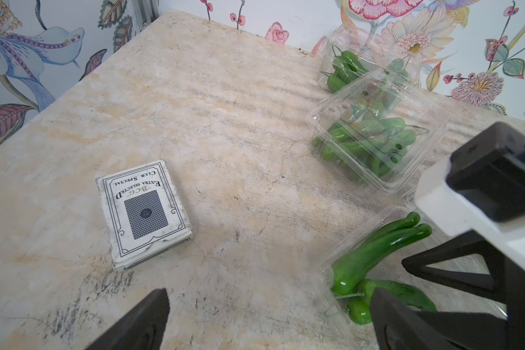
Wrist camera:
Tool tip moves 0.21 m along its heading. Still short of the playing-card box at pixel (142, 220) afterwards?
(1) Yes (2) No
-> 2
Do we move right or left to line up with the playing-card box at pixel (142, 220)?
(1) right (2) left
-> 2
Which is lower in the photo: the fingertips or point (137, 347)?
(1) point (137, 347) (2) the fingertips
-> 1
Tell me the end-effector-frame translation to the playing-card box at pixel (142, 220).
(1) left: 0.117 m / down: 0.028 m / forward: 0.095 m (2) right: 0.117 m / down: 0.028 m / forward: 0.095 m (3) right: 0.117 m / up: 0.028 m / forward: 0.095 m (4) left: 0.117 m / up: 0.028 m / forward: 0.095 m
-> 1
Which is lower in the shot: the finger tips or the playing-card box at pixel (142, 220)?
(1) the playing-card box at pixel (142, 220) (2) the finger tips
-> 2
